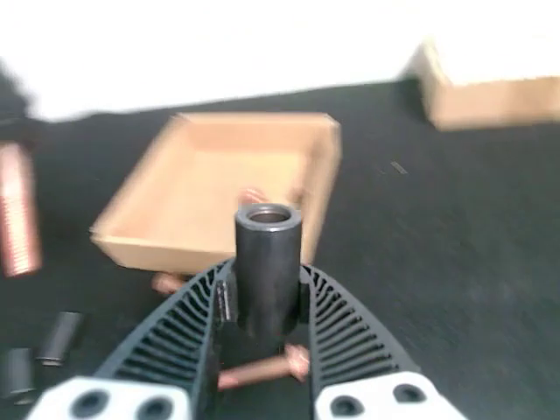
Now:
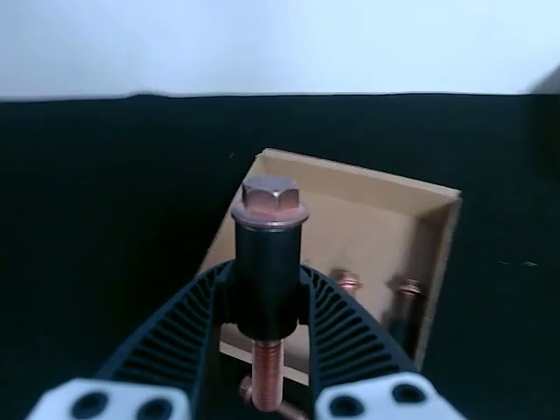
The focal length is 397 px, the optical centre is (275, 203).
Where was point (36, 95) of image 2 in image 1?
out of view
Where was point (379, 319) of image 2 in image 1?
hidden
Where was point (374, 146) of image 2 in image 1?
hidden
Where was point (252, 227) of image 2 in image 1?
moved
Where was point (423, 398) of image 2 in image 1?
on the gripper
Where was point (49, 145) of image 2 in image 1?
out of view
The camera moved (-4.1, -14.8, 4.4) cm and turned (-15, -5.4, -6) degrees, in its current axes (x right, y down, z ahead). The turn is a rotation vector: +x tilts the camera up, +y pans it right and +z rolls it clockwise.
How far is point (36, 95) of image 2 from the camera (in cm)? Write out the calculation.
In image 1: out of view, so can't triangulate
Estimated depth ≈ 48.1 cm
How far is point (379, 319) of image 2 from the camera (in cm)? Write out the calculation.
In image 1: hidden, so can't triangulate
Estimated depth ≈ 27.6 cm
